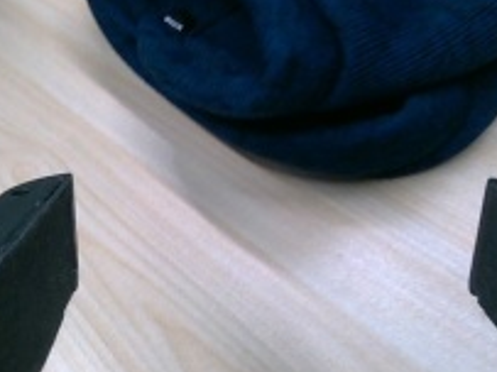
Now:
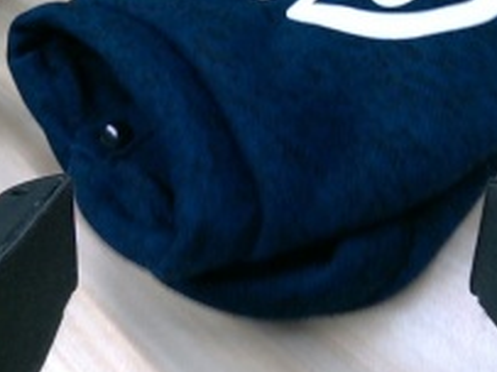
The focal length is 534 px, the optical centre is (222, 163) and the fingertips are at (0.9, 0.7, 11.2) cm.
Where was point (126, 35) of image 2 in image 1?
out of view
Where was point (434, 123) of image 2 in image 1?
out of view
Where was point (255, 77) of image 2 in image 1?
out of view
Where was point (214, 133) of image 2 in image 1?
out of view
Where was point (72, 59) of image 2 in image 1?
out of view
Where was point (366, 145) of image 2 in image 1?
[433, 9]
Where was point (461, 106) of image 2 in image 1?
out of view
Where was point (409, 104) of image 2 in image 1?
out of view
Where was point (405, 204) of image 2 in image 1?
[470, 60]
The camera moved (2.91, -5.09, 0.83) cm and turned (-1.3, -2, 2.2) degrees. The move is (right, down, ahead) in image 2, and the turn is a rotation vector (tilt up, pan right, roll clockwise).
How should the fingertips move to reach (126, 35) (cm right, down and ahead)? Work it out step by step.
In image 1: out of view, so can't triangulate
Estimated depth: about 18.8 cm
Right of the camera = (x - centre x) * depth / focal length = (126 - 222) * 18.8 / 534 = -3.4 cm
Down from the camera = (y - centre y) * depth / focal length = (35 - 163) * 18.8 / 534 = -4.5 cm
From the fingertips = (right, down, depth) - fingertips = (-3.4, -4.5, 18.8) - (0.9, 0.7, 11.2) = (-4.3, -5.2, 7.6) cm
Between the fingers? no
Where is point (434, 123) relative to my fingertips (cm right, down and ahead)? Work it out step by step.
In image 1: out of view, so can't triangulate
Estimated depth: about 15.4 cm
Right of the camera = (x - centre x) * depth / focal length = (434 - 222) * 15.4 / 534 = 6.1 cm
Down from the camera = (y - centre y) * depth / focal length = (123 - 163) * 15.4 / 534 = -1.2 cm
From the fingertips = (right, down, depth) - fingertips = (6.1, -1.2, 15.4) - (0.9, 0.7, 11.2) = (5.2, -1.9, 4.2) cm
Between the fingers? no
